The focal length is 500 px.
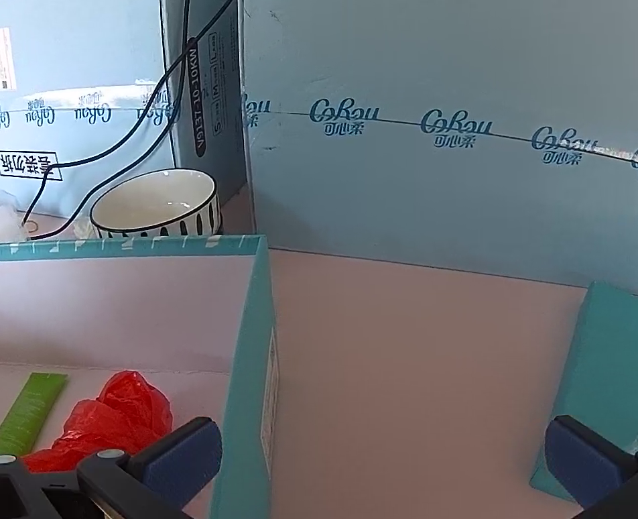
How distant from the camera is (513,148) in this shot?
364 mm

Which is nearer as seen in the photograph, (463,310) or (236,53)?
(463,310)

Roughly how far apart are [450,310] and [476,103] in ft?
0.553

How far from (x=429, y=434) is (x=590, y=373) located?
119 mm

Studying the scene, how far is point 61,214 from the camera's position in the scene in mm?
538

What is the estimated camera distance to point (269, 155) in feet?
1.361

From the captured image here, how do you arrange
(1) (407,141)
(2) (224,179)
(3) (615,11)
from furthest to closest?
(2) (224,179), (1) (407,141), (3) (615,11)

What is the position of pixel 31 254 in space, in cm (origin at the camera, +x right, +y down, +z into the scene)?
(-18.9, -0.7, 28.9)

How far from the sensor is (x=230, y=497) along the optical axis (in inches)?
6.65

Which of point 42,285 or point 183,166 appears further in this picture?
point 183,166

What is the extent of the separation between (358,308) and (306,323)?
0.045 m

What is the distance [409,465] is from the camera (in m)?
0.287

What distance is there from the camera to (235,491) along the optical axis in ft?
0.584

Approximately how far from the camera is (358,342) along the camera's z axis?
37.5 centimetres

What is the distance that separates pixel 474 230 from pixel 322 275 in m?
0.138

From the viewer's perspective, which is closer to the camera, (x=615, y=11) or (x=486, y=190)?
(x=615, y=11)

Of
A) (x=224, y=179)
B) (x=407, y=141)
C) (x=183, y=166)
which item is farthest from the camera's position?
(x=224, y=179)

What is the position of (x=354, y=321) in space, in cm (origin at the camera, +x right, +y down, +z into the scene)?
(2.8, 4.9, 39.4)

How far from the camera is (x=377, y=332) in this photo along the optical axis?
0.384 m

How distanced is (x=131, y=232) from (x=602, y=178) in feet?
1.206

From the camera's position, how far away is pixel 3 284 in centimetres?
30.5

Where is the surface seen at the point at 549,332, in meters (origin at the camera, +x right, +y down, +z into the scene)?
(0.188, 0.058, 0.377)

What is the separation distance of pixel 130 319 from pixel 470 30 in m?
0.307
